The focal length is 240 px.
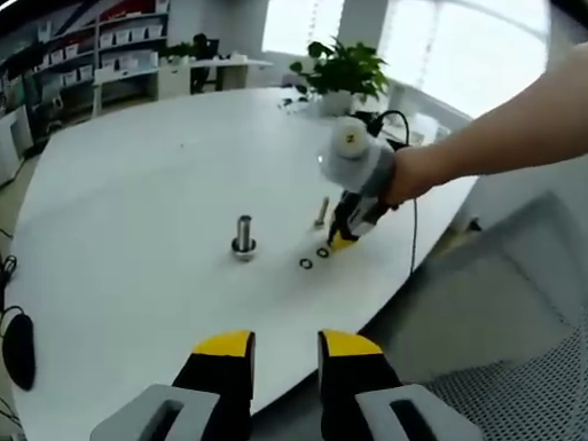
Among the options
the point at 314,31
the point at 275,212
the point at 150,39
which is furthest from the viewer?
the point at 150,39

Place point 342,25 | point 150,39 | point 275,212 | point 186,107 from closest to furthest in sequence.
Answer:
point 275,212
point 186,107
point 342,25
point 150,39

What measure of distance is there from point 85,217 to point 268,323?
39.1cm

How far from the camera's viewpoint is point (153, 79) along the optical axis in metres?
2.49

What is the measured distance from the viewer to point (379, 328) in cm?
29.9

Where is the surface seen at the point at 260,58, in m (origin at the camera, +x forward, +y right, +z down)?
(3.589, -0.552, -2.864)

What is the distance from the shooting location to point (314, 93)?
37.85 inches

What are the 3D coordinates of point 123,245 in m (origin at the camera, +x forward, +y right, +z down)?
(0.310, -0.265, 0.038)

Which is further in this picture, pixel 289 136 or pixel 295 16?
pixel 295 16

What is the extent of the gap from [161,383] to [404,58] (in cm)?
294.9

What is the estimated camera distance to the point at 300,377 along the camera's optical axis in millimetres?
225

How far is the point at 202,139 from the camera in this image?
2.037 feet

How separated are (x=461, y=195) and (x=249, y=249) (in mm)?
696

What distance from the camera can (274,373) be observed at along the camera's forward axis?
224mm

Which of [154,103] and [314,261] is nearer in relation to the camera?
[314,261]

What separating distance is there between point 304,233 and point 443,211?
0.40 meters

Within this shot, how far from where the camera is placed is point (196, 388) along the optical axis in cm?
6.1

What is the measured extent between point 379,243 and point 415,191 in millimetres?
167

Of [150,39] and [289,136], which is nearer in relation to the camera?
[289,136]

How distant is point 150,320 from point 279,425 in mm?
191

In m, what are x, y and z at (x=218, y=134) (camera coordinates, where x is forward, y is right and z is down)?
(0.658, -0.219, -0.253)

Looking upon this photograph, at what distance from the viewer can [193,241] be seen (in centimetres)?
34.5

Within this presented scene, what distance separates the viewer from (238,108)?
89.2cm
